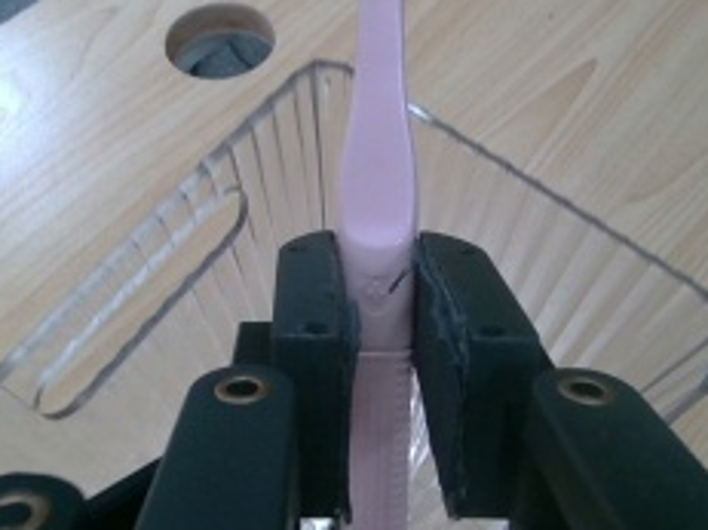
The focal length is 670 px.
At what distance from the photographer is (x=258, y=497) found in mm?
59

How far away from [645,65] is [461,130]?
0.090 meters

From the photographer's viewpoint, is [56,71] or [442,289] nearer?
[442,289]

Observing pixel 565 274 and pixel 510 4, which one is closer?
pixel 565 274

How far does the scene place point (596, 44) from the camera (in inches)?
11.82

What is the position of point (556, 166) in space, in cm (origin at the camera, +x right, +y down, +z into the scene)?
(7.9, -3.8, 26.5)

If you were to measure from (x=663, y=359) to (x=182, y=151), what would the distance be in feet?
0.665

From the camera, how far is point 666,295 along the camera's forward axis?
0.384ft

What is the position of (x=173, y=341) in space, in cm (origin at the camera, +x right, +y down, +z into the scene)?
(-3.7, 1.6, 13.3)

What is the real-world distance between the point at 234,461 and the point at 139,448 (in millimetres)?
92

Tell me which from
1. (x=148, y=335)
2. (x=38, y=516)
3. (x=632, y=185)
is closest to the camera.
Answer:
(x=38, y=516)

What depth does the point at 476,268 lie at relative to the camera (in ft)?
0.317

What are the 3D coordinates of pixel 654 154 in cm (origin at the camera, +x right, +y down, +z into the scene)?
(11.8, -4.3, 26.8)

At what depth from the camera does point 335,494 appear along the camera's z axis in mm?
82

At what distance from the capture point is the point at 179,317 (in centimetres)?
13.1

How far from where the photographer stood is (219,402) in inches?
2.83

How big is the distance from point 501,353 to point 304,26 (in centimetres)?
26.0

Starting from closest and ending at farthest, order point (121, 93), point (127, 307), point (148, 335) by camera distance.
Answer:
point (148, 335) → point (127, 307) → point (121, 93)

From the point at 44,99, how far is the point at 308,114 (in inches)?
7.93

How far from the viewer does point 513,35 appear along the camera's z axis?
11.93 inches

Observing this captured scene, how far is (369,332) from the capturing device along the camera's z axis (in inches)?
3.93

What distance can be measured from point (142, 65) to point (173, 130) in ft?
0.136

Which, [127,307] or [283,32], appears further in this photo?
[283,32]
